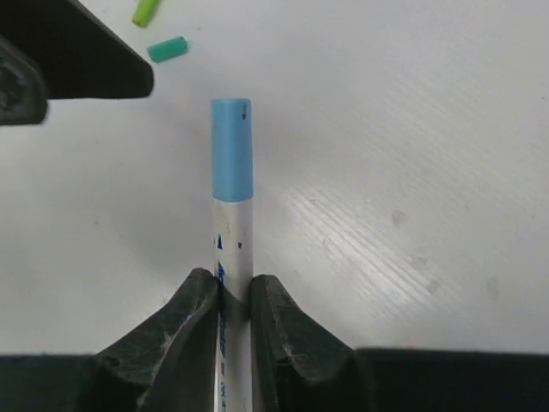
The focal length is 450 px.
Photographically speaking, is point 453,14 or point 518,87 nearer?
point 518,87

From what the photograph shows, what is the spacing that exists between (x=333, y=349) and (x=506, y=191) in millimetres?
228

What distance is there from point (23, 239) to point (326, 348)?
1.178ft

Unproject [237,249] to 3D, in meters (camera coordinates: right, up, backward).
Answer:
(-0.011, -0.013, -0.136)

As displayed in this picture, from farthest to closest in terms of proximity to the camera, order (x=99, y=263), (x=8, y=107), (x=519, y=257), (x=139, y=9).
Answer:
(x=139, y=9), (x=99, y=263), (x=519, y=257), (x=8, y=107)

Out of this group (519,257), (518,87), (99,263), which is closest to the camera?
(519,257)

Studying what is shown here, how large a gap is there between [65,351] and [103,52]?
24.0cm

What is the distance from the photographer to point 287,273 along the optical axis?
29.3cm

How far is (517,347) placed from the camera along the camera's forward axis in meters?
0.25

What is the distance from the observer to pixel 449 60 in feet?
0.98

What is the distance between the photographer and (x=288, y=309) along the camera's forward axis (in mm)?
105

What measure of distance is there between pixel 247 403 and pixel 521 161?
217mm

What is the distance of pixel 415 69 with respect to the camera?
30.5cm

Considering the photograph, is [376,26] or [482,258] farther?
[376,26]

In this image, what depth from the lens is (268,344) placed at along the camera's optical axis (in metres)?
0.08

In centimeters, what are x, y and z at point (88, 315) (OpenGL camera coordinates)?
(-14.2, -8.4, -32.8)

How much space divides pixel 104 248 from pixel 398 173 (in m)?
0.22

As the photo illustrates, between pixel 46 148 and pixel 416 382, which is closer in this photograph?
pixel 416 382

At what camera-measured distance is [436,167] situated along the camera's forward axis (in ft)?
0.93

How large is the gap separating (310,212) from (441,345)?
0.11 meters

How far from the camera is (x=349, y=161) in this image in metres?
0.30

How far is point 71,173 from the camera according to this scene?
0.37m

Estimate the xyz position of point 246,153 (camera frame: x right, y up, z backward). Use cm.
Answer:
(-0.8, 1.6, -13.3)
